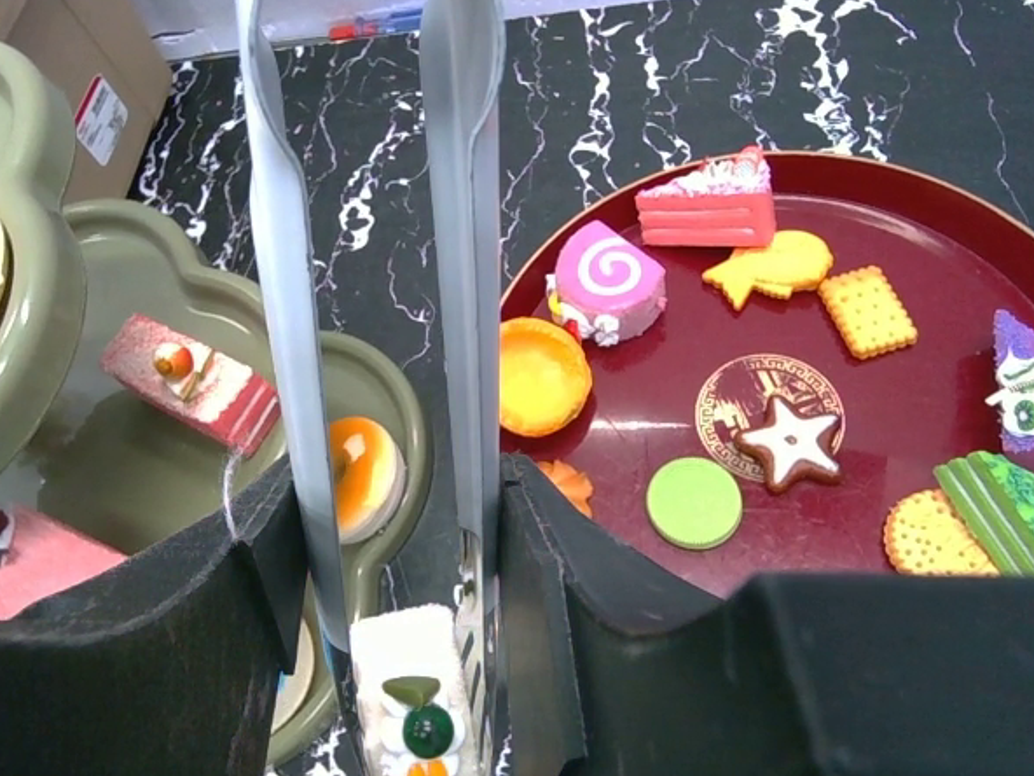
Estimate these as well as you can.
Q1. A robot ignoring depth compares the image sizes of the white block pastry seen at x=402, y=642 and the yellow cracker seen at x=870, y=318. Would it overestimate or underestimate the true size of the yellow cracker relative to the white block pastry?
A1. Underestimate.

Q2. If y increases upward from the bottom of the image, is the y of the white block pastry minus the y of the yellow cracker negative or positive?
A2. Negative.

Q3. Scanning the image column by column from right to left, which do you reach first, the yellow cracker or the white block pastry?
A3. The yellow cracker.

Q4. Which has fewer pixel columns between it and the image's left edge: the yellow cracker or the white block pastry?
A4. The white block pastry.

